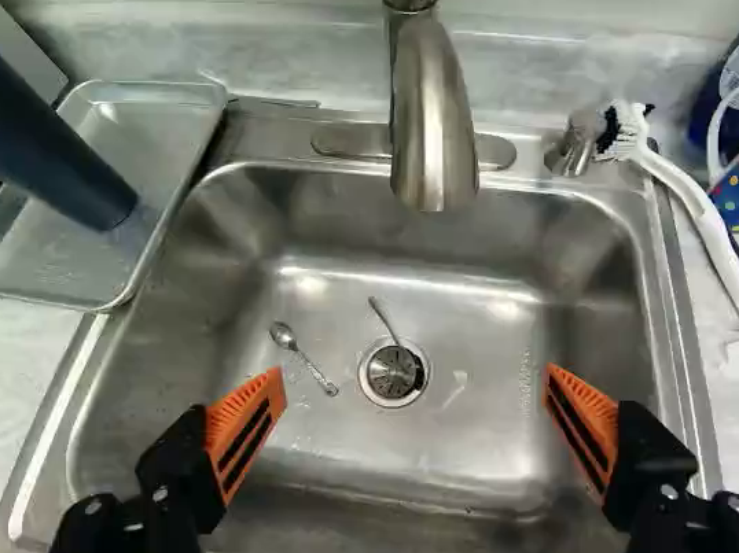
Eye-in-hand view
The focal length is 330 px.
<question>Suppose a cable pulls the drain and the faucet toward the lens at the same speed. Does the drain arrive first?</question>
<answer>No.</answer>
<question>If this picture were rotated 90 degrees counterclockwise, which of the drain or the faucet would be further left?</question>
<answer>The faucet.</answer>
